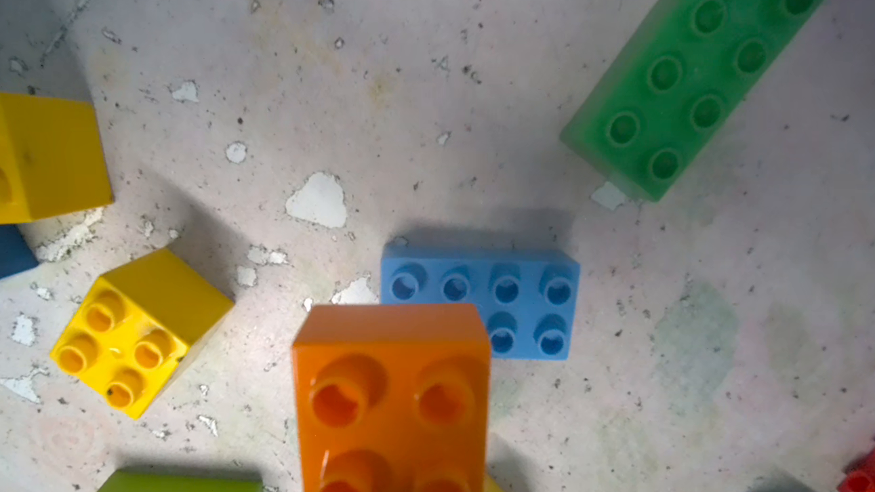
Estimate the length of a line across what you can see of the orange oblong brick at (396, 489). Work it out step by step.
Physical size ≈ 3.0 cm
Edges: (303, 491), (482, 489)
Size in pixels = sqrt((482 - 303)^2 + (491 - 489)^2) = 179 px
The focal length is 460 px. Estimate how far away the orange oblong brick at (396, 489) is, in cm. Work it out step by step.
Distance = focal length * physical size / size in pixels = 460 * 3.0 / 179 = 7.7 cm
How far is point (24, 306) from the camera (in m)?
0.175
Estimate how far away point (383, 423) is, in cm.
7.4
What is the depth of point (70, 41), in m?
0.148
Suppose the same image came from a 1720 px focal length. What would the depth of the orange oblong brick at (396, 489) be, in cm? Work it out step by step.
Distance = focal length * physical size / size in pixels = 1720 * 3.0 / 179 = 28.8 cm
